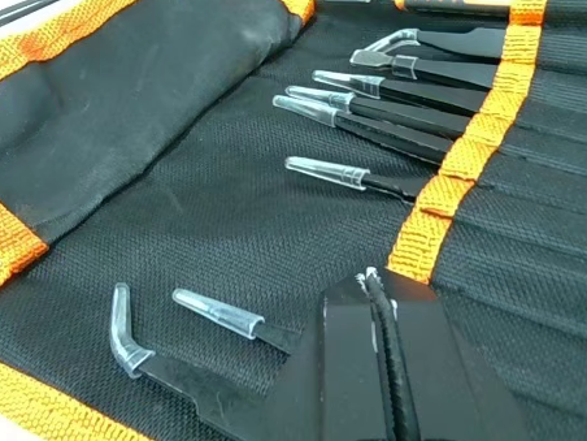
> Order the coarse orange webbing binding located at (26, 393) and the tool roll located at (216, 193) by distance to the camera: which is closest?
coarse orange webbing binding
> Distance, the point at (401, 91) to the tool roll located at (216, 193), in cm?
6.6
> Of the point at (255, 100) and the point at (435, 362), which has the smaller depth?
point at (435, 362)
